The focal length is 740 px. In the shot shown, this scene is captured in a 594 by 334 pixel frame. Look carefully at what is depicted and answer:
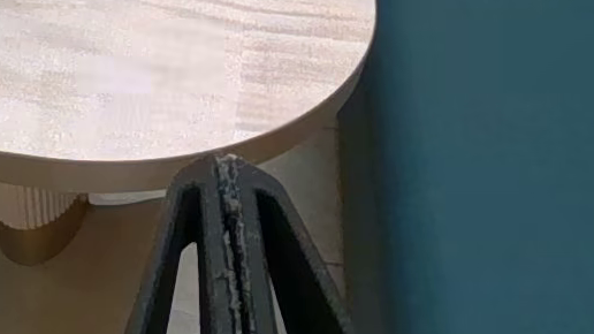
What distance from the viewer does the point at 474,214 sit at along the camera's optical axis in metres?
0.69

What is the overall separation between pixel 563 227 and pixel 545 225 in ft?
0.05

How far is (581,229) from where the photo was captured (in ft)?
2.28

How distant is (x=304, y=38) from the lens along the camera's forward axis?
42.7 centimetres

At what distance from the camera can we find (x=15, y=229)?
958mm

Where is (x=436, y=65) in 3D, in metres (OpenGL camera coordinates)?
(0.141, 0.105, -0.827)

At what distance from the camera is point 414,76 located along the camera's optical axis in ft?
2.64

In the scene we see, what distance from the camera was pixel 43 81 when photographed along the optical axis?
366 millimetres

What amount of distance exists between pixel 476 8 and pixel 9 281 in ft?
2.21

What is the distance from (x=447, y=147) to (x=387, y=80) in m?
0.11

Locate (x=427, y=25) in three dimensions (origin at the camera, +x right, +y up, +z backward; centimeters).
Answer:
(13.8, 15.4, -87.2)

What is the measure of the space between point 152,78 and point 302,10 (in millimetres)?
110

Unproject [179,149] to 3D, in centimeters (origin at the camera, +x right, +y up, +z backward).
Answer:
(-5.5, 0.8, -34.3)

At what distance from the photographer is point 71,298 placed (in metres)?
0.95

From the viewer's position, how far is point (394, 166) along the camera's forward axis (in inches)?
28.74

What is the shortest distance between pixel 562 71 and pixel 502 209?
8.82 inches

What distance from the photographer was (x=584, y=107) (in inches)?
31.98

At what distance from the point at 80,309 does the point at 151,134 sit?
0.66 metres
